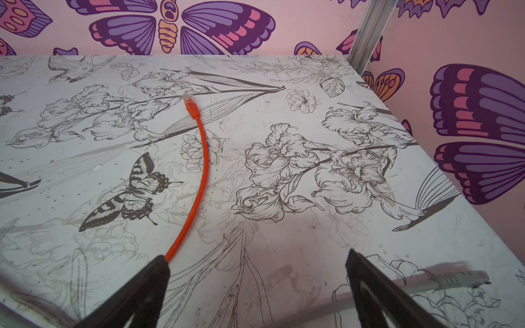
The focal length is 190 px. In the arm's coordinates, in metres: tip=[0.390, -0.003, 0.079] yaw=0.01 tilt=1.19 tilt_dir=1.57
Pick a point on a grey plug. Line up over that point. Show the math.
Grey plug: at (465, 280)
Going straight down, the gripper lands at: (252, 289)
Gap right in the picture: about 0.180 m
Gap up in the picture: about 0.005 m
Picture right, in the arm's axes = (cos(yaw), sin(yaw)) = (cos(0.01), sin(0.01)) = (1.000, 0.010)
Picture up, in the arm's axes = (-sin(yaw), cos(yaw)) = (-0.010, 1.000)
Move = gap right * picture right + gap up * picture up = 0.180 * (1.000, 0.010) + 0.005 * (-0.010, 1.000) = (0.180, 0.007) m
Goal = tip + move = (0.390, -0.003) + (0.180, 0.007) = (0.570, 0.004) m
Distance to move = sqrt(0.180^2 + 0.007^2) = 0.180 m
Lined up before moving (within 0.02 m)? 0.180 >= 0.02, so no
